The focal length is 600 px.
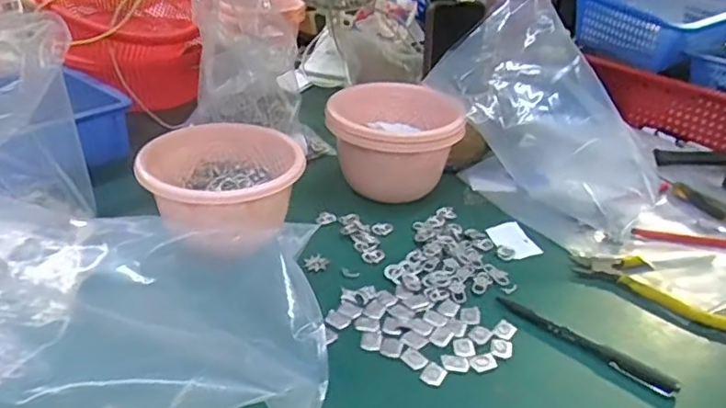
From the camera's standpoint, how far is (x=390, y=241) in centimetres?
60.8

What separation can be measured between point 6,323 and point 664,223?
65.5 cm

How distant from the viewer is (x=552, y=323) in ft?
1.658

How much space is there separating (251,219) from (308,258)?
0.075m

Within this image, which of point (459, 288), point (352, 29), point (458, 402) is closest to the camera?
point (458, 402)

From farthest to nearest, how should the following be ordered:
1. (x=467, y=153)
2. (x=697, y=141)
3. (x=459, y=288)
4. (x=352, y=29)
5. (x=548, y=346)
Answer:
(x=352, y=29) → (x=697, y=141) → (x=467, y=153) → (x=459, y=288) → (x=548, y=346)

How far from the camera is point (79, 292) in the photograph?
1.516 ft

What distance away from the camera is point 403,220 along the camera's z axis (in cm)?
64.5

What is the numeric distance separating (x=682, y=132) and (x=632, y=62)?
123 mm

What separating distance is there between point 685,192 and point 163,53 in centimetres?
70.8

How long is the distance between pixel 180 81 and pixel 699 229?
694 mm

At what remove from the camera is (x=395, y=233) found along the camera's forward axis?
62.1 centimetres

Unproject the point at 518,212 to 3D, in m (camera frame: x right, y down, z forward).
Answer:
(0.177, 0.010, 0.680)

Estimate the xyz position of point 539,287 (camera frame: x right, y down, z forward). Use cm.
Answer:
(16.4, 7.7, 55.4)

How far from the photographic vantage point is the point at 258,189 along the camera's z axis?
1.744 ft

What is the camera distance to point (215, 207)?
51.1cm

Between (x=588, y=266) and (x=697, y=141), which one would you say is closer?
(x=588, y=266)

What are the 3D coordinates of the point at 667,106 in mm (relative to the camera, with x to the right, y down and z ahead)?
(432, -139, 847)

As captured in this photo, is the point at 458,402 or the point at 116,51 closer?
the point at 458,402

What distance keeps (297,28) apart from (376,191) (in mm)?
534

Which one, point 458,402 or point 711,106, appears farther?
point 711,106

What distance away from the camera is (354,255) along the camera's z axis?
0.584m

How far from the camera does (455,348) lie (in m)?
0.480
